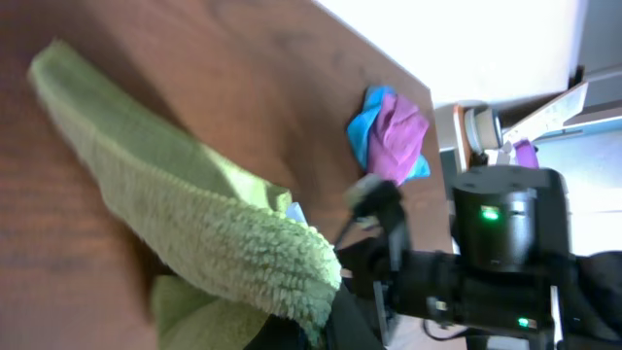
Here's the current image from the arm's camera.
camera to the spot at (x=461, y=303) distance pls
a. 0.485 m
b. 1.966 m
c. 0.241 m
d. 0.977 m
c
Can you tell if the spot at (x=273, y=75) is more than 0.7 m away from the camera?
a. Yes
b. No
b
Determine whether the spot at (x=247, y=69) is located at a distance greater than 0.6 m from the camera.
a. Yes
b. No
b
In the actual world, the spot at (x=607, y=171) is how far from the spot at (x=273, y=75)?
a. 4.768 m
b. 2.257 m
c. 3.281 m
c
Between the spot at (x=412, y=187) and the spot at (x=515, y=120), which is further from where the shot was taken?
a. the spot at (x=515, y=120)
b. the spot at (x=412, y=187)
a
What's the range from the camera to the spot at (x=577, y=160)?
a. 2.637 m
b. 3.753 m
a
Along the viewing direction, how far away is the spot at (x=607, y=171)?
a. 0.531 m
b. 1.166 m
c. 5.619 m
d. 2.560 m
d
